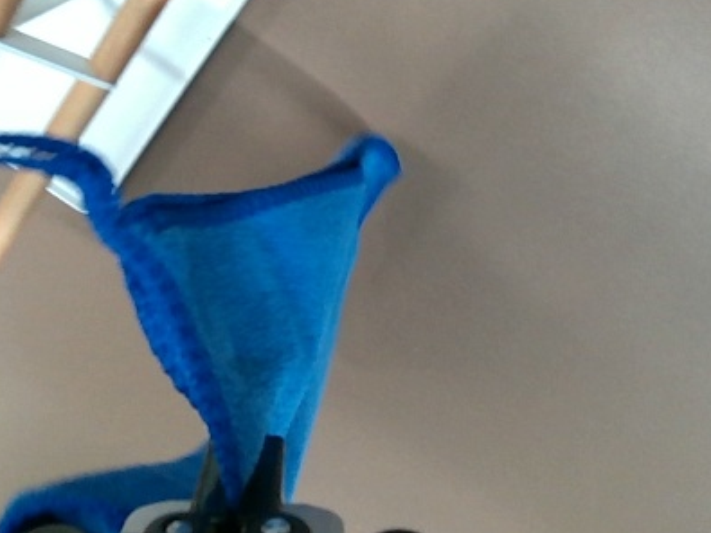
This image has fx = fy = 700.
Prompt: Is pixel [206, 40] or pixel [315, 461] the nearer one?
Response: Pretty sure it's pixel [206, 40].

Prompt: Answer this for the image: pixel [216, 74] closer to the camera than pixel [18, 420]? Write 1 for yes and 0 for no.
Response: 1

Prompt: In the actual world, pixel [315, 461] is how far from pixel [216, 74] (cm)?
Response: Around 29.2 cm.

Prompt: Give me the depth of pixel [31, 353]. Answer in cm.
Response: About 46.9 cm from the camera.

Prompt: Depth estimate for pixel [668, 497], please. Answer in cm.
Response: 54.7 cm or so.

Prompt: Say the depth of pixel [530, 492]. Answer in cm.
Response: 54.1 cm or so.

